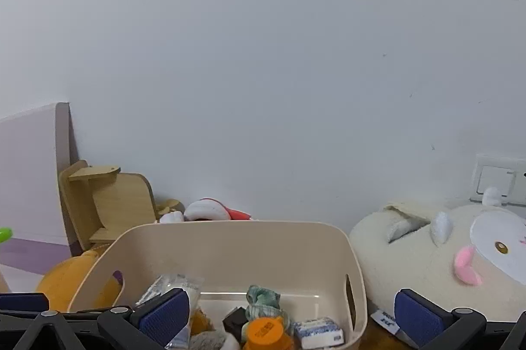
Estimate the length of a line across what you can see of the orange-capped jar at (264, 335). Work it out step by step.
True span ≈ 4.0 cm
Edge pixels: (244, 336), (287, 334)
Apparent span = √((287 − 244)² + (336 − 334)²) = 43 px
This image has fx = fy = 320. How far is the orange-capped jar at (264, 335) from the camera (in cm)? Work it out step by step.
Depth = focal length × true span / apparent span = 320 × 4.0 / 43 = 29.8 cm
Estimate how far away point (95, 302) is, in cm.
30.4
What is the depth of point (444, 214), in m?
0.34
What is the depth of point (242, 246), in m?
0.42
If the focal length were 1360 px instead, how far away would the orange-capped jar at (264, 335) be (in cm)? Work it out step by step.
Depth = focal length × true span / apparent span = 1360 × 4.0 / 43 = 126.5 cm
